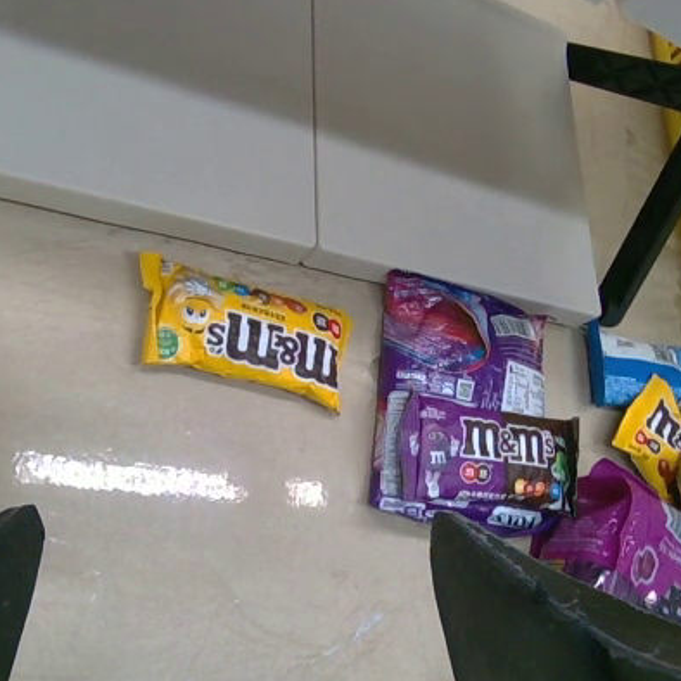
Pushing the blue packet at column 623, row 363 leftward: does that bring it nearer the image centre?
Yes
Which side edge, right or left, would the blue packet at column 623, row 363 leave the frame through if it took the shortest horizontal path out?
Right
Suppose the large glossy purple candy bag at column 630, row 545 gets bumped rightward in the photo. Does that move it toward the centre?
No
